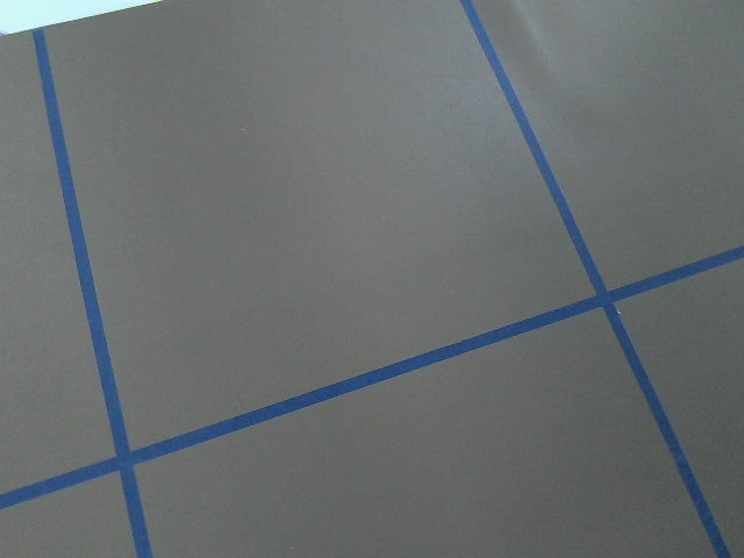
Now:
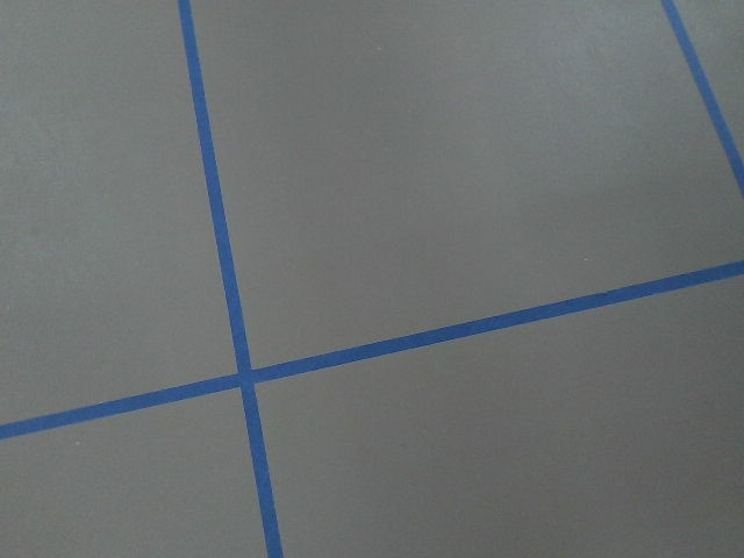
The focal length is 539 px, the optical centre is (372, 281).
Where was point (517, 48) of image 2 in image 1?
[369, 122]
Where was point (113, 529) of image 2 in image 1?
out of view
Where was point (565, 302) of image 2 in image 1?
[426, 356]
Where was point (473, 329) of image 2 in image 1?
[344, 389]
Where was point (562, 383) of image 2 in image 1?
[428, 432]
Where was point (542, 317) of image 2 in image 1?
[406, 372]
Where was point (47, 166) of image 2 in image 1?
out of view
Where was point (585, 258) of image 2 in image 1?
[441, 313]
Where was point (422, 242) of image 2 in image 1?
[291, 310]
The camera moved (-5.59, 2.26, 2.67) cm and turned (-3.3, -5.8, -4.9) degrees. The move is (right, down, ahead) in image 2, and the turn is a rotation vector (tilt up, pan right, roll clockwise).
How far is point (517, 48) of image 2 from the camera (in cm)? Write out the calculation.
Match in image 1: (369, 122)
Lens distortion: small
Without the rotation = (369, 122) rotated by (3.3, 5.8, 4.9) degrees = (439, 89)
Parallax in x = 439 − 517 = -78 px
Pixels from centre = 439 − 372 = 67 px
Depth = (focal length × move right − pixels from centre × move ahead) ÷ parallax = (539 × (-5.59) − 67 × 2.67) ÷ (-78) = (-3013.01 − 178.89) ÷ (-78) = -3191.9 ÷ (-78) = 40.9 cm
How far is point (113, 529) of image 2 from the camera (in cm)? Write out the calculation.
Match in image 1: out of view, so can't triangulate
Depth by eye ≈ 36.3 cm
